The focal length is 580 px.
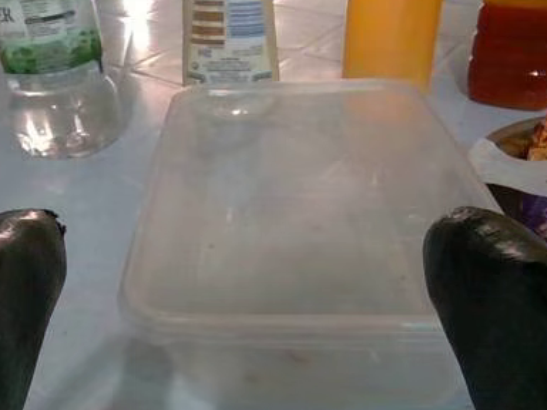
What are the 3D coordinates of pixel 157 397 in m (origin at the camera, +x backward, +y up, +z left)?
(-0.184, -0.062, 0.037)

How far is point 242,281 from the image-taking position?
0.228 metres

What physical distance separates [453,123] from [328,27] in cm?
21.1

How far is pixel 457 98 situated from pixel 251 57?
0.487 ft

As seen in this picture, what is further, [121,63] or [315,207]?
[121,63]

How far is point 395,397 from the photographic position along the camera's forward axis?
0.185 m

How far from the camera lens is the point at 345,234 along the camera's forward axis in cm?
25.2

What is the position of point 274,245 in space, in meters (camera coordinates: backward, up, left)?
(-0.246, -0.017, 0.000)

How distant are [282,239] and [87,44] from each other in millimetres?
151

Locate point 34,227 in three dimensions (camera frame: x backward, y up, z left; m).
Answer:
(-0.086, -0.003, 0.037)

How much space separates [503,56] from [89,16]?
245mm

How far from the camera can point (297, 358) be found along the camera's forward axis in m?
0.196

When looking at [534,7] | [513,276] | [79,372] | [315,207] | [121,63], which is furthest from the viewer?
[121,63]

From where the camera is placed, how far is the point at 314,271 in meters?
0.233

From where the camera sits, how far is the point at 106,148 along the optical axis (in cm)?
33.3

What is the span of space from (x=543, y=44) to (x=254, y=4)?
17.1 centimetres

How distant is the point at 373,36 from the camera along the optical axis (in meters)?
0.334

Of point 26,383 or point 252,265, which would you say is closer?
point 26,383

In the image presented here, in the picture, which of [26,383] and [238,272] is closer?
[26,383]

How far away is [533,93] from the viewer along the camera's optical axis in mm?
369

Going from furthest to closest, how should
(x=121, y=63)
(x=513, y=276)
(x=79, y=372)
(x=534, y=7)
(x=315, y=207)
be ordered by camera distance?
(x=121, y=63) > (x=534, y=7) > (x=315, y=207) > (x=79, y=372) > (x=513, y=276)

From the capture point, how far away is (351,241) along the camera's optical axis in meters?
0.248

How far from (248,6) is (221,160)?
0.279 ft
